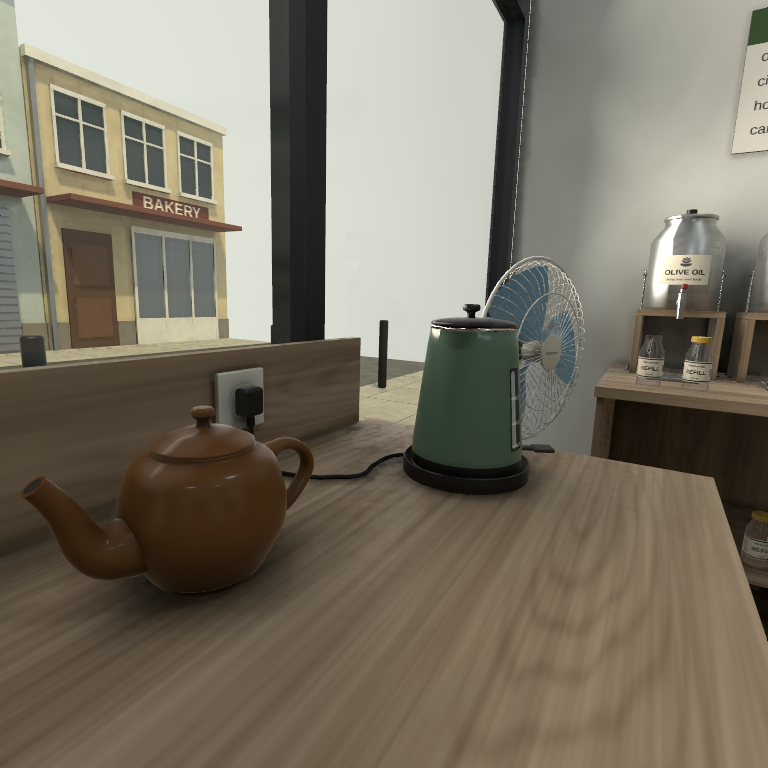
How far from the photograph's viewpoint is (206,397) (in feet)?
2.018

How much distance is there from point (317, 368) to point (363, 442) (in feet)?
0.496

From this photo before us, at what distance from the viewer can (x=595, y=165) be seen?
1747 millimetres

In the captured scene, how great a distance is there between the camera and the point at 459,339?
1.942 ft

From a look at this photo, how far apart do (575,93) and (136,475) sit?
2.015 m

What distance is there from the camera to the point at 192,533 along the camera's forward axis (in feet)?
1.147

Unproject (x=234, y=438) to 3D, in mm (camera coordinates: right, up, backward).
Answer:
(-127, -46, -397)

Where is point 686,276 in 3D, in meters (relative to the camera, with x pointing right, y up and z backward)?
(0.942, 0.335, -1.460)

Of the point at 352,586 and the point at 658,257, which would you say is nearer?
the point at 352,586

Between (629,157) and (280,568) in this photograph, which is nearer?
(280,568)

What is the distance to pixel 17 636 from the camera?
1.098 feet

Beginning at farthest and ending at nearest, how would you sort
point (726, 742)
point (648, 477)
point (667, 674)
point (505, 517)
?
1. point (648, 477)
2. point (505, 517)
3. point (667, 674)
4. point (726, 742)

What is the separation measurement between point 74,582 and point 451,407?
43.1cm

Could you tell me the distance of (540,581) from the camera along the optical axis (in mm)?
421

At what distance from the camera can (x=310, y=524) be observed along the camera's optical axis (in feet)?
1.684

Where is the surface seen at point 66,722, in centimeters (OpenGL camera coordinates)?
(-18.2, -19.4, -26.9)

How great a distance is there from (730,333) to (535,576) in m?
1.625

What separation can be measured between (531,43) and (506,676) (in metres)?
2.165

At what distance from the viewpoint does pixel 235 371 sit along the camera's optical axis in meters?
0.641

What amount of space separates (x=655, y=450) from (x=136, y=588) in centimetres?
184.6

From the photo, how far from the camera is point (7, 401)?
1.390ft

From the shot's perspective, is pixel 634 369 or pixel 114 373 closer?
pixel 114 373

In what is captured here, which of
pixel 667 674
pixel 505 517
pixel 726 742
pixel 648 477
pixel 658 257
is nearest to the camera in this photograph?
pixel 726 742
